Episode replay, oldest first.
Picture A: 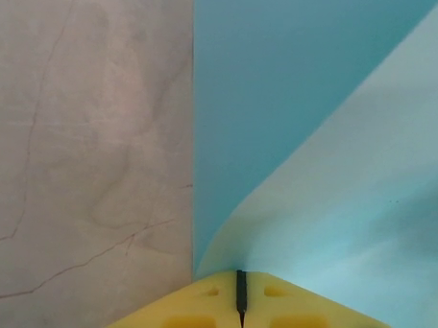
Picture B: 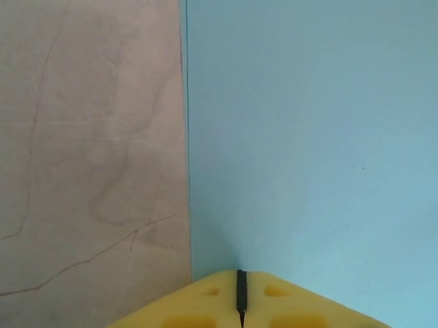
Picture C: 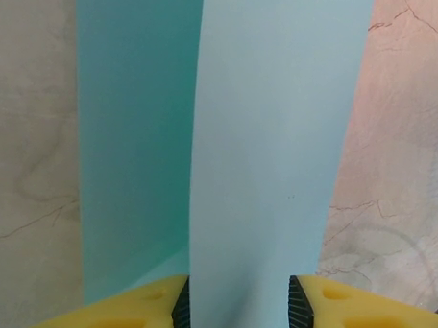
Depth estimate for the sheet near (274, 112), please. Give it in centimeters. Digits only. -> 10.0
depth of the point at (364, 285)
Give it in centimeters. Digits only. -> 20.2
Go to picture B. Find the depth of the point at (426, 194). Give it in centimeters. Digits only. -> 11.9
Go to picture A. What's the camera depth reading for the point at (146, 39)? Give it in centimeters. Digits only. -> 7.2
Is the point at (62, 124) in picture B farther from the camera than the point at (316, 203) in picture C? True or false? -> false
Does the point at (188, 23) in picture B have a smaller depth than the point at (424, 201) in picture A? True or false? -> true
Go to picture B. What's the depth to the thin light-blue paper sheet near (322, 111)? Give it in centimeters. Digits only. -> 9.5
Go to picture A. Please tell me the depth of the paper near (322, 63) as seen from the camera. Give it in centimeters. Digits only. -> 9.2
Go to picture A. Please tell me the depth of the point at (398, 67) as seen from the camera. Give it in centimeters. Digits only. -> 10.3
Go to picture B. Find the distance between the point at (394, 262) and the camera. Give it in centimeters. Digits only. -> 12.0
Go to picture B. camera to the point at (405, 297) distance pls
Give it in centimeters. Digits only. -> 12.7
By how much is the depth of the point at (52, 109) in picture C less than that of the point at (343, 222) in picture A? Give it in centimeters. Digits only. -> 3.3
